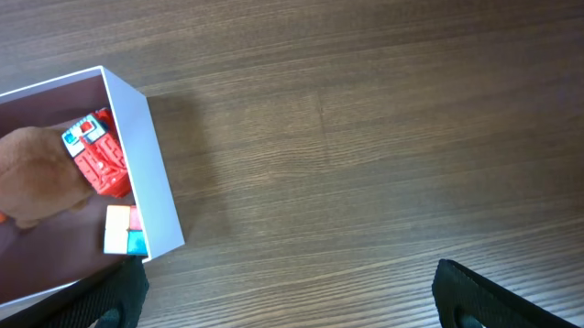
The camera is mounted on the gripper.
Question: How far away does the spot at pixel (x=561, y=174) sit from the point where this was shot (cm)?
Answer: 37.2cm.

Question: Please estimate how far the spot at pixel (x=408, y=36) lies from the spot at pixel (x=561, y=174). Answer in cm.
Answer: 25.9cm.

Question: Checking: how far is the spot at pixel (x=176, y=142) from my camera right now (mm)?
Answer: 366mm.

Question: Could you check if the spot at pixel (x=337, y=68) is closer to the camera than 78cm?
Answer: Yes.

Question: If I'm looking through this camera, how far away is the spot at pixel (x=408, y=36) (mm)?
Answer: 388mm.

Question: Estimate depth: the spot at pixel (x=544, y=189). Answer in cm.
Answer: 37.0cm.

